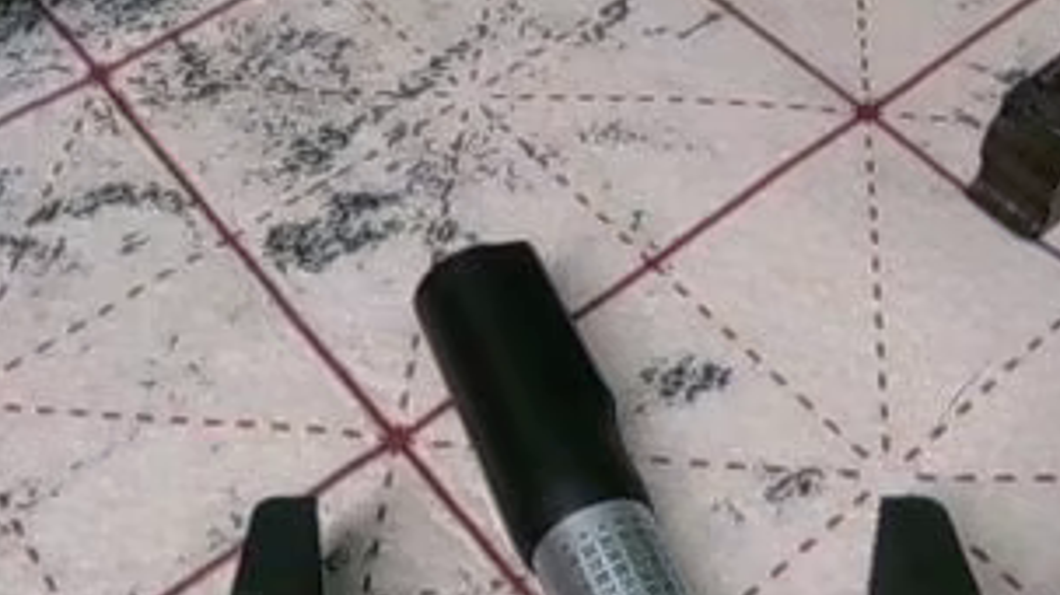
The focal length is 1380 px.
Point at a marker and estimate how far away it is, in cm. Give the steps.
Pixel: (530, 393)
Opposite edges: (541, 581), (659, 528)
Span in the image = sqrt((659 - 541)^2 + (581 - 528)^2) = 129 px
True span: about 1.6 cm
Depth = focal length * true span / span in the image = 1380 * 1.6 / 129 = 17.1 cm
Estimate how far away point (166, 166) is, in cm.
24.5
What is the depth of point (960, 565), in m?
0.15
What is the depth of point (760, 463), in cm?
19.7
